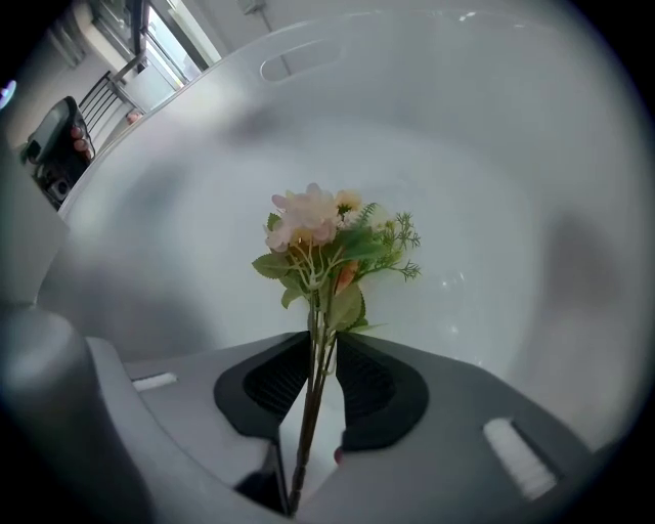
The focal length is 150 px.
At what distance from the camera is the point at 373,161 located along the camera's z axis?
11.78 inches

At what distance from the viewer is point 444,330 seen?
0.863 ft

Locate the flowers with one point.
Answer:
(322, 241)

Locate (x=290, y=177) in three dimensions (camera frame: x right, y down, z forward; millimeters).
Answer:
(-76, -170, 296)

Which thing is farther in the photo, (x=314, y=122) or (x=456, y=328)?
(x=314, y=122)

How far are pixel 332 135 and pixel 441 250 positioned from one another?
1.167ft

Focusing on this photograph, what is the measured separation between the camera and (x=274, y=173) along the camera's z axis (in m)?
0.30

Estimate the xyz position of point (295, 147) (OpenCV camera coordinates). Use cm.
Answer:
(-7.1, -25.4, 30.6)

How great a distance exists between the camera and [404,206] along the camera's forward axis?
0.949 ft

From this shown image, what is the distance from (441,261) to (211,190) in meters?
0.53

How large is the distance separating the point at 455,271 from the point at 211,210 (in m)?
0.55

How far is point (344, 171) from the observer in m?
0.30

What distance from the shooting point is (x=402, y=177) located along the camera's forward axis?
0.971 feet

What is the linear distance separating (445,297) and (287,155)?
45.9 cm

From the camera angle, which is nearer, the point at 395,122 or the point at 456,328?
the point at 456,328

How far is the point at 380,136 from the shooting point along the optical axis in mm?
308

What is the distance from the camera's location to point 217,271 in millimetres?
273
